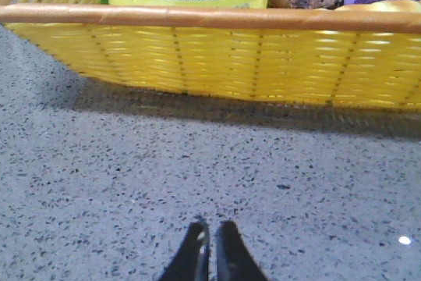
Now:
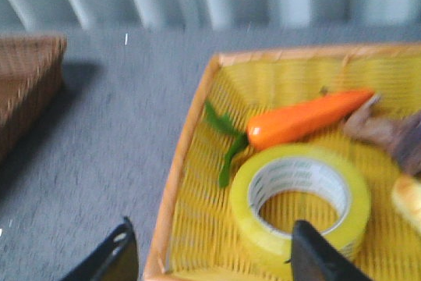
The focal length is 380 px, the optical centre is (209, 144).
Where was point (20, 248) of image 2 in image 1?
out of view
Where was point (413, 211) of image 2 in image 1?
hidden
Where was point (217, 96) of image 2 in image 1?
out of view
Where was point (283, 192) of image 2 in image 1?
hidden
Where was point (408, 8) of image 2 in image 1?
out of view
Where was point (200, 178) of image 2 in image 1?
out of view
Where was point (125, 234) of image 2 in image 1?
on the gripper
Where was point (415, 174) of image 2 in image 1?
hidden
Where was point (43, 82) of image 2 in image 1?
out of view
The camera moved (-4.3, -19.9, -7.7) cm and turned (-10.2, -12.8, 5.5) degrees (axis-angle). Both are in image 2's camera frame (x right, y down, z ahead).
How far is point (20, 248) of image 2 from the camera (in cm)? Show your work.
Same point in image 1: out of view, so can't triangulate
Depth by eye ~ 40.4 cm
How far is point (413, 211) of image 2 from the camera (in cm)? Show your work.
Same point in image 1: hidden, so can't triangulate
Depth by eye ~ 31.4 cm
